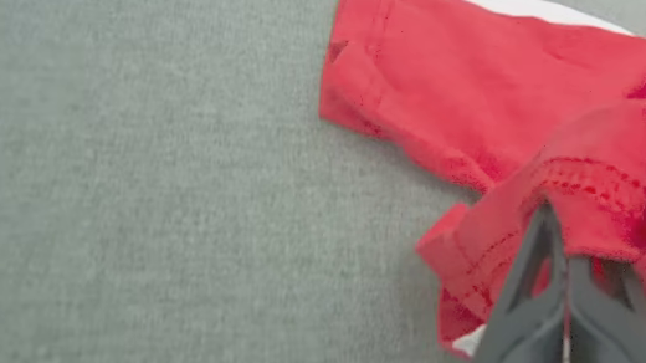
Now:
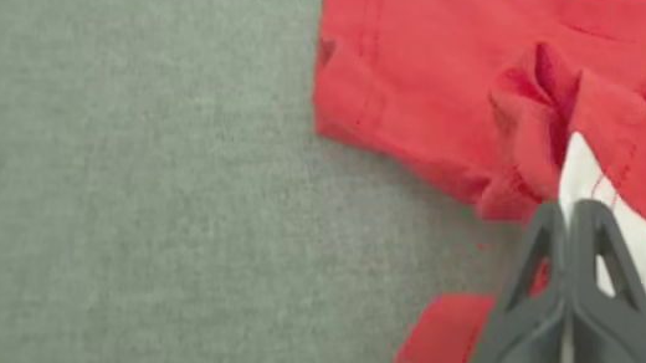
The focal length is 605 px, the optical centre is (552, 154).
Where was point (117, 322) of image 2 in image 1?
[109, 296]
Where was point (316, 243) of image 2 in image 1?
[294, 242]
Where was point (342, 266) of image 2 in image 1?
[316, 265]
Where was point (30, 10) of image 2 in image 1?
[56, 17]
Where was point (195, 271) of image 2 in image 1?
[183, 258]
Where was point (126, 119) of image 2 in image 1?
[134, 120]
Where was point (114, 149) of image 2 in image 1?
[121, 146]
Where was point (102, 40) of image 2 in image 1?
[119, 49]
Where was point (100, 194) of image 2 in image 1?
[104, 184]
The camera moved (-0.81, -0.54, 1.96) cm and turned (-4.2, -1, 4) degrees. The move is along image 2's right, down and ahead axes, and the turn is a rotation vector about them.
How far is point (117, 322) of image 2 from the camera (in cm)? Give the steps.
Same point in image 1: (109, 296)
Lens distortion: too large to triangulate
Depth ≈ 12.9 cm
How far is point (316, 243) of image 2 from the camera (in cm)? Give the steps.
Same point in image 1: (294, 242)
Lens distortion: small
With the camera's turn undone = (294, 242) rotated by (4.2, 1, -4) degrees = (314, 214)
Disparity in y = 214 − 243 = -29 px
Pixels from centre = 214 − 154 = 60 px
Depth = (focal length × move down − pixels from centre × move ahead) / disparity = (605 × (-0.54) − 60 × 1.96) / (-29) = (-326.7 − 117.6) / (-29) = -444.3 / (-29) = 15.3 cm
